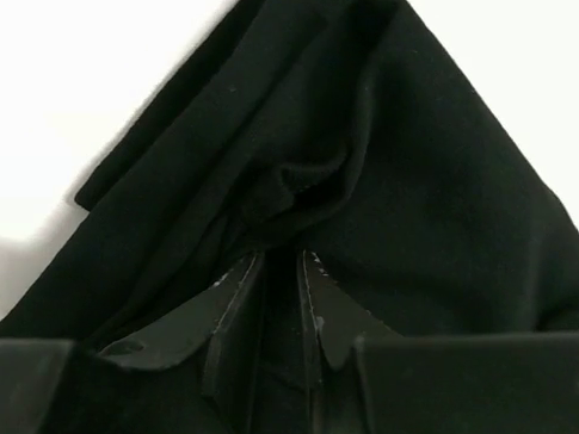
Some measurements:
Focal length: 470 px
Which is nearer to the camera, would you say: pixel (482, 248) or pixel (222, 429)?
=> Pixel (222, 429).
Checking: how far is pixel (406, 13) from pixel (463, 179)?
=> About 2.4 in.
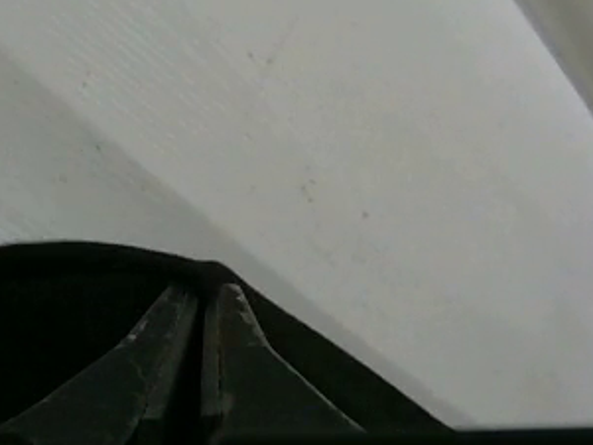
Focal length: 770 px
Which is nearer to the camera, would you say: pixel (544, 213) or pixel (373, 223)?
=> Pixel (373, 223).
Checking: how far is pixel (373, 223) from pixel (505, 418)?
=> About 6.5 in.
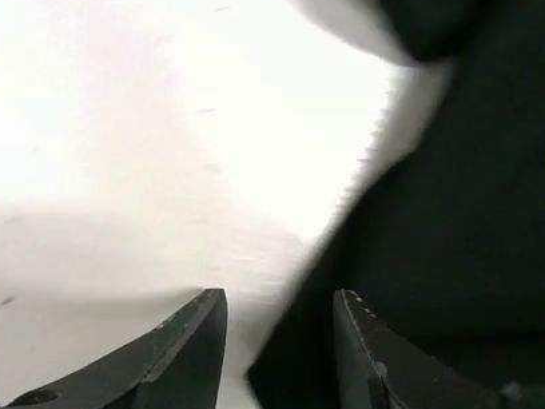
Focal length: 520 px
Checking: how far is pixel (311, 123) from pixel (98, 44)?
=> About 2.6 in.
